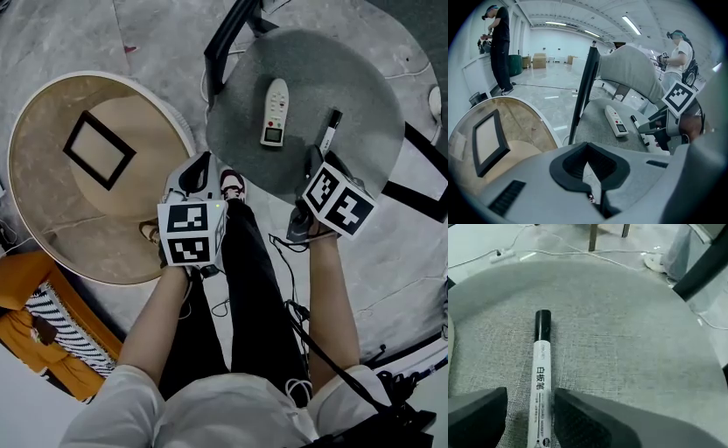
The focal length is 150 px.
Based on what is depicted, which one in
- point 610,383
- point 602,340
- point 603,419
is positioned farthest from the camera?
point 602,340

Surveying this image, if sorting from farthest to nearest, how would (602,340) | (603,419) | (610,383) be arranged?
(602,340)
(610,383)
(603,419)

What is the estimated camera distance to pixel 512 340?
14.0cm

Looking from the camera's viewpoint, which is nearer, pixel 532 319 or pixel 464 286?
pixel 532 319

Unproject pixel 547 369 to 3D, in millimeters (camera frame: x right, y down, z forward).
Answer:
(-33, 28, 123)

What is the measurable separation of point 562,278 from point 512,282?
3.00 inches

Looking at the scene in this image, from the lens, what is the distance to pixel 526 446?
0.095 meters

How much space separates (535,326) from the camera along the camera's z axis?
0.467 feet

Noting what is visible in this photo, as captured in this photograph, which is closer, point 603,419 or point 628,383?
point 603,419

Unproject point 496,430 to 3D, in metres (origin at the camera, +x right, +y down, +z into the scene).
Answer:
(-0.053, 0.064, 0.077)

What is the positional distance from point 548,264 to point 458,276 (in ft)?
3.504

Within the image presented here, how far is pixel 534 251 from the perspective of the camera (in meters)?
0.950

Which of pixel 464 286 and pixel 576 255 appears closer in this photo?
pixel 464 286

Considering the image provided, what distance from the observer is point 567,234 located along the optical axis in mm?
1112

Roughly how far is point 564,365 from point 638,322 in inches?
3.79

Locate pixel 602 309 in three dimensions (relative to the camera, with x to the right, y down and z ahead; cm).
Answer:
(1.8, -3.1, 17.8)

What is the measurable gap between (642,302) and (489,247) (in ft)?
4.613

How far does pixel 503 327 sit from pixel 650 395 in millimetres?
160

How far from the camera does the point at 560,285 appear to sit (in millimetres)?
194

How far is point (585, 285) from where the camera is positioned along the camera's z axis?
0.651ft

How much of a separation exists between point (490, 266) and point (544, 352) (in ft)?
3.541

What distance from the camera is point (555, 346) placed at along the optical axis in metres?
0.145

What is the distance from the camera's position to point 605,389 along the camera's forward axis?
13.0 centimetres
